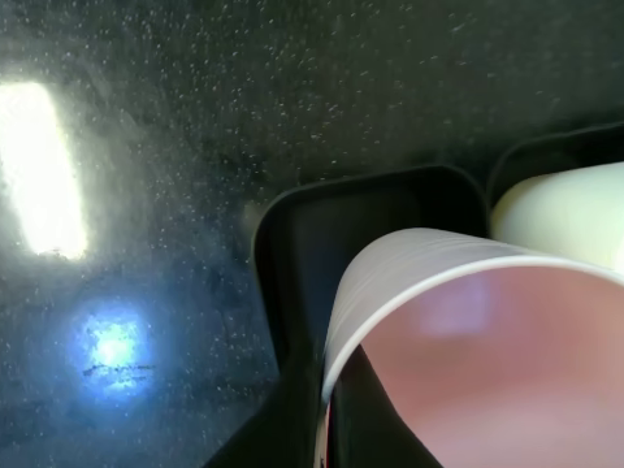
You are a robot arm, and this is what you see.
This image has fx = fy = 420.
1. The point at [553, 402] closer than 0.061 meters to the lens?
No
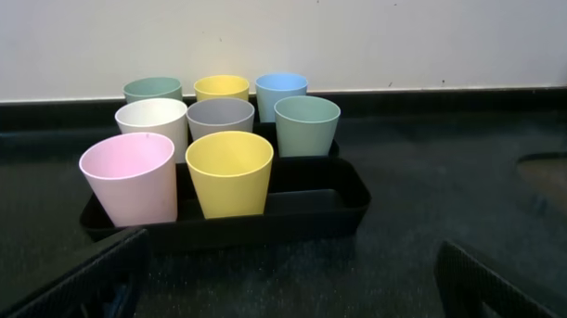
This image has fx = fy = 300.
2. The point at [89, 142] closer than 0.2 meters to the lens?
No
